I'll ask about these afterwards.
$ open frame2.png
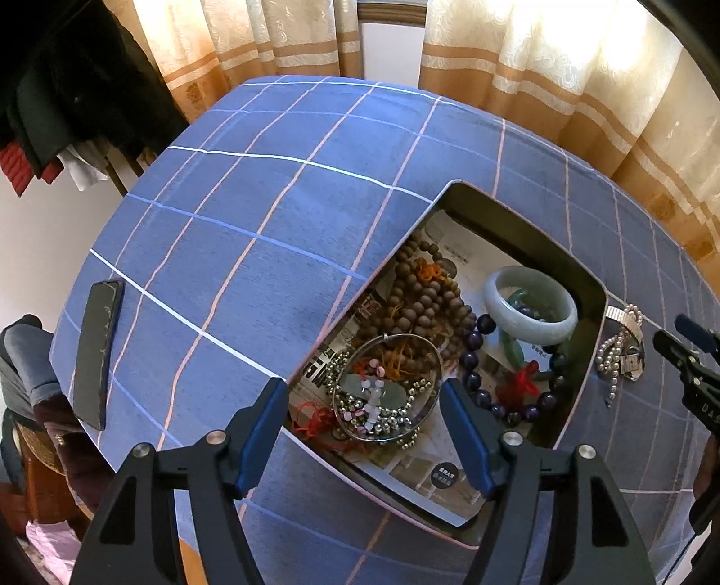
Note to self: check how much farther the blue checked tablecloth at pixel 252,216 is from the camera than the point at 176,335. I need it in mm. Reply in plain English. It's 34 millimeters farther away.
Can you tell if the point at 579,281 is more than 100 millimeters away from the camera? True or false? True.
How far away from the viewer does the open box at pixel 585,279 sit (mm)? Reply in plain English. Approximately 157 millimeters.
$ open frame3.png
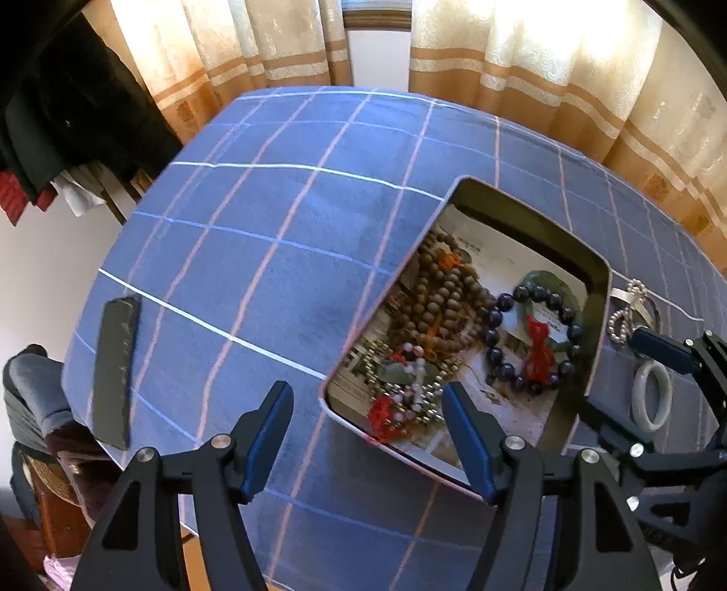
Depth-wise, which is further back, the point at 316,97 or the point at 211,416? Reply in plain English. It's the point at 316,97.
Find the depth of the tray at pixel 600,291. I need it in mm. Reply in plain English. About 169 millimeters from the camera.
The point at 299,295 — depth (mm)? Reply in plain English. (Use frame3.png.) That's 212 millimeters.
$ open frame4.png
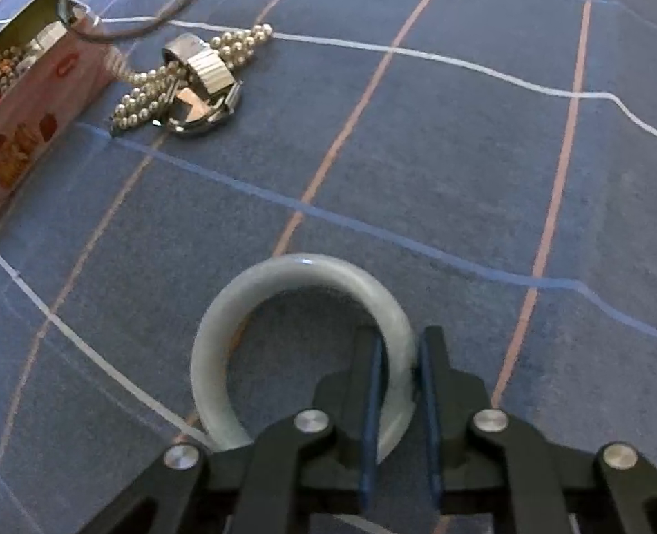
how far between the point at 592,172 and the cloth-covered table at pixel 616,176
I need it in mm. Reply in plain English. Around 11 millimeters.
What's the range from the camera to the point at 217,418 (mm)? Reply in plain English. About 126 millimeters from the camera.
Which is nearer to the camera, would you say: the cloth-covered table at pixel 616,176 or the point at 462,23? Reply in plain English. That would be the cloth-covered table at pixel 616,176.
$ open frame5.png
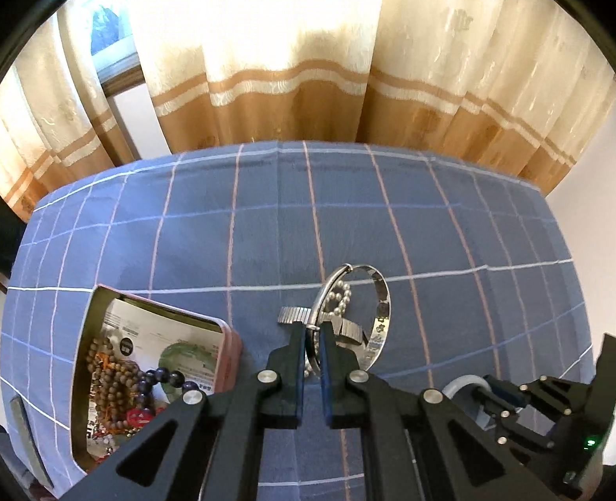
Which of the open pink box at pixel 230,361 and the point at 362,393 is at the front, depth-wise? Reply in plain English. It's the point at 362,393.
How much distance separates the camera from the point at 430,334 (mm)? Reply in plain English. It's about 203 millimeters away.
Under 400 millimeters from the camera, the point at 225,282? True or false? True.
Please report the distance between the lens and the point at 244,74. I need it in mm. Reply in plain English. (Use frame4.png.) Its depth is about 199 millimeters.
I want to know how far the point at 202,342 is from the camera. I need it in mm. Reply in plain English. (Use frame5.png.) The depth is 183 millimeters.
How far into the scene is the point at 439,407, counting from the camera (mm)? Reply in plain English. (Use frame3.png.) Estimated at 176 millimeters.
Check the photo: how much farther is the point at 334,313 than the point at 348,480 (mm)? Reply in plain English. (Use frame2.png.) 75 millimeters behind.
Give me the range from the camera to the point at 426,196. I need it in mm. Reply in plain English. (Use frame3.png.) Depth: 240 millimeters.
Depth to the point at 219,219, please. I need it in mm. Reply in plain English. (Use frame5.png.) It's 252 millimeters away.
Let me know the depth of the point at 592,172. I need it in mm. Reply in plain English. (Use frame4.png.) Estimated at 139 millimeters.
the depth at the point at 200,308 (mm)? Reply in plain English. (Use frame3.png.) Looks like 213 millimeters.
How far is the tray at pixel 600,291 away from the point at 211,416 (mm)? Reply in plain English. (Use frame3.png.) Somewhere around 327 millimeters.
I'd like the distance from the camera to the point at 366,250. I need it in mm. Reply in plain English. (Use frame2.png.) 209 millimeters from the camera.
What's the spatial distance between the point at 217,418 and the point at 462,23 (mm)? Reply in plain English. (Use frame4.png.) About 210 millimeters apart.
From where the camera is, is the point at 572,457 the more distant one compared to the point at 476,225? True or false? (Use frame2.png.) False.
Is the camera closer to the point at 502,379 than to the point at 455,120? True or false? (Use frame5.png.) True.
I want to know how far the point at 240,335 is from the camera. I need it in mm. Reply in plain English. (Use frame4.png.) About 146 millimeters.
